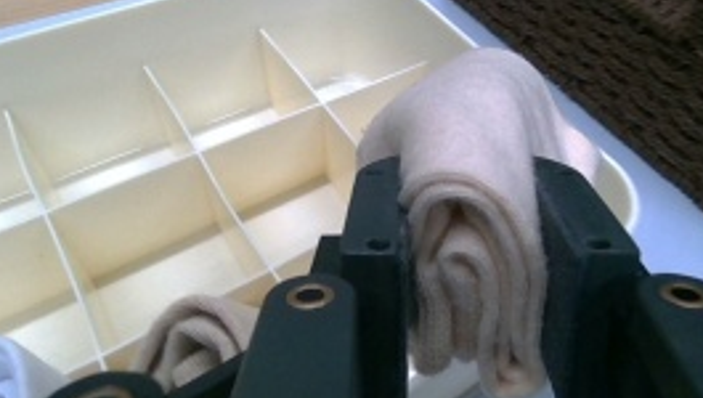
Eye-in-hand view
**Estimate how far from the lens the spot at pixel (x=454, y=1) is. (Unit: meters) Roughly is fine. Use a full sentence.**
Relative to the camera, the spot at pixel (x=454, y=1) sits at a depth of 0.39 m.

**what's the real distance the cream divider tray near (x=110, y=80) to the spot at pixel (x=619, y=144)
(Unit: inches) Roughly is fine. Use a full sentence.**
The direct distance between the cream divider tray near (x=110, y=80) and the spot at pixel (x=619, y=144) works out to 10 in.

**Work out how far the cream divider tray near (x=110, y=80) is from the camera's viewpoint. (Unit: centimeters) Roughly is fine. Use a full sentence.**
Relative to the camera, the cream divider tray near (x=110, y=80) sits at a depth of 27 cm.

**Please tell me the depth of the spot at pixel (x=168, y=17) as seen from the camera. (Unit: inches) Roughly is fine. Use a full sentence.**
Measured from the camera, the spot at pixel (x=168, y=17) is 10 in away.

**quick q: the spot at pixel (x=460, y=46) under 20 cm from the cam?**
nope

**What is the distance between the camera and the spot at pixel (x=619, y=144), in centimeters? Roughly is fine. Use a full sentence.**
In this image, the depth of the spot at pixel (x=619, y=144) is roughly 31 cm.

